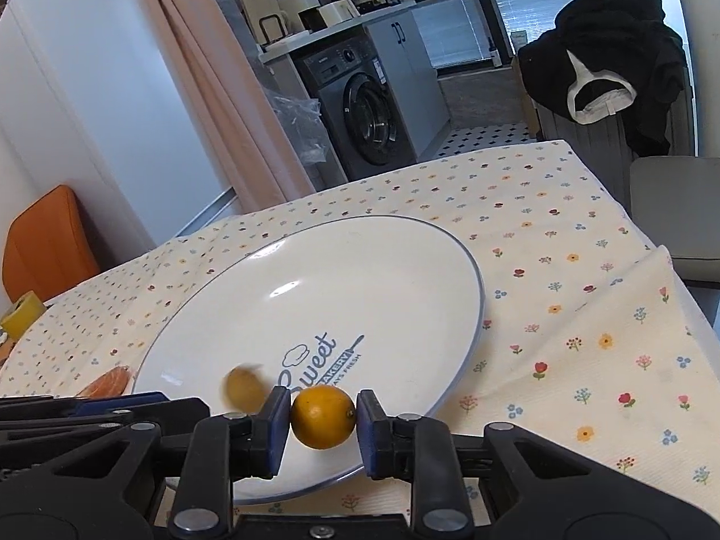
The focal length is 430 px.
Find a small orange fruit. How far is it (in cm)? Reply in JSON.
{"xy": [324, 419], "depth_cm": 12.5}
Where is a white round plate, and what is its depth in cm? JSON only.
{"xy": [365, 302], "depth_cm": 26.0}
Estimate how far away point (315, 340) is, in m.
0.26
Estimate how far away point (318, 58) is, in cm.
147.6
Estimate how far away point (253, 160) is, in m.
1.22
